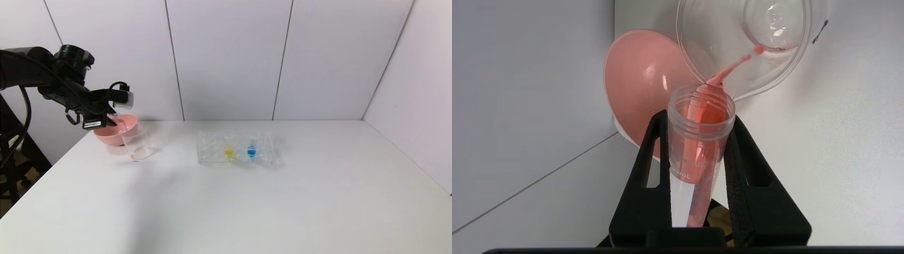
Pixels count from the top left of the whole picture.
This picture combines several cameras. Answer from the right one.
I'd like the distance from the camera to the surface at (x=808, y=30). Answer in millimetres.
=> 203 mm
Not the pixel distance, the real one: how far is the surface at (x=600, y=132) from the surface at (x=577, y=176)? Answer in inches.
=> 3.7 in
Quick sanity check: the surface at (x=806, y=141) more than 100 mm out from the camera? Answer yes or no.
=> yes
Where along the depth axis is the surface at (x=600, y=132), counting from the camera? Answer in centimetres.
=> 42.5 cm
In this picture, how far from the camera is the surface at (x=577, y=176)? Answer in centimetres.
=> 42.8 cm
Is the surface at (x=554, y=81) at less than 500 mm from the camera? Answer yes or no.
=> yes
